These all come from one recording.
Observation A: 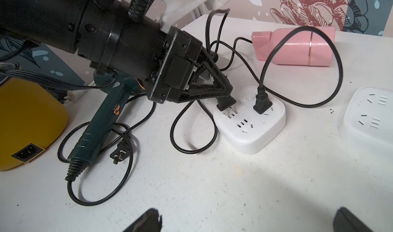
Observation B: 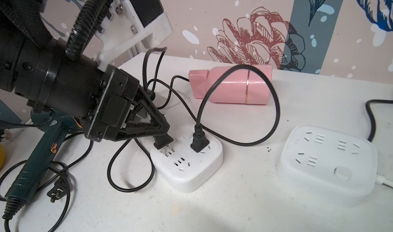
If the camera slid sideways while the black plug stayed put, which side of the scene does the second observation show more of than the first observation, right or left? right
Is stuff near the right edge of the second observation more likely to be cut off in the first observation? yes
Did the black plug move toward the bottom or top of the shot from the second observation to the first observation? top
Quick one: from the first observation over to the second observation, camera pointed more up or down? up
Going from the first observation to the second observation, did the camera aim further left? no
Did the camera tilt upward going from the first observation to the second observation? yes
